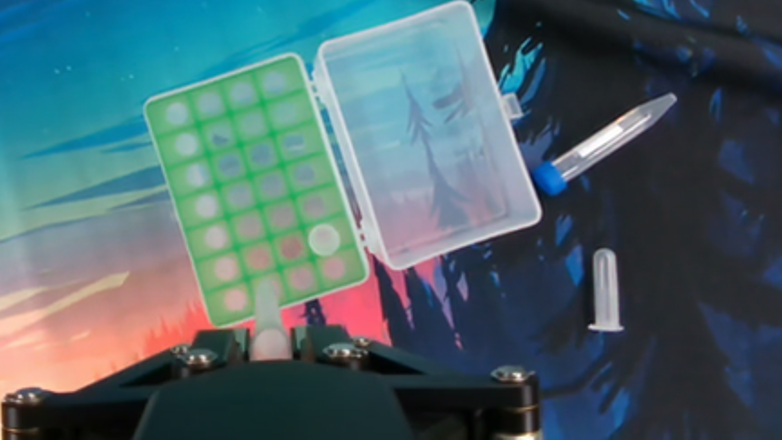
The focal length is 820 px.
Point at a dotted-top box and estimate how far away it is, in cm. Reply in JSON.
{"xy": [238, 129], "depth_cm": 42.2}
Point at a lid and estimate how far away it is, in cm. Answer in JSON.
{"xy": [406, 86], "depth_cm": 55.3}
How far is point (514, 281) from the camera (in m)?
0.548
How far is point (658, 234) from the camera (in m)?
0.546
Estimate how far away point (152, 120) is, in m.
0.425
